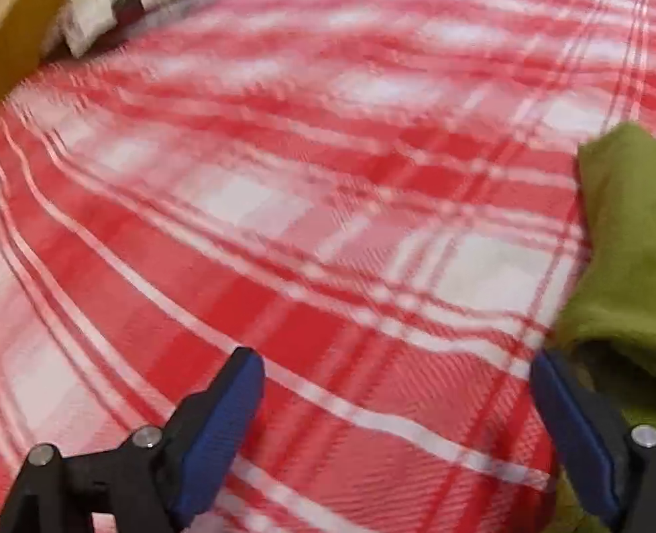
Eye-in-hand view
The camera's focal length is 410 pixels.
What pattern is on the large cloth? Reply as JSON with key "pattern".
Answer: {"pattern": "plaid"}
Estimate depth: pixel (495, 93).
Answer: Roughly 11.3 inches
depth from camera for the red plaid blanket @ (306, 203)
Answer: Roughly 9.4 inches
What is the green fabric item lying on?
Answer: A checked cloth
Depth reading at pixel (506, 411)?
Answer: Roughly 5.1 inches
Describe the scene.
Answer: A red and white plaid cloth covers most of the view, with a green fabric item at the right edge. Two dark gripper fingers with blue pads reach in from the bottom. Some partly visible items, including something yellowish, sit at the top left.
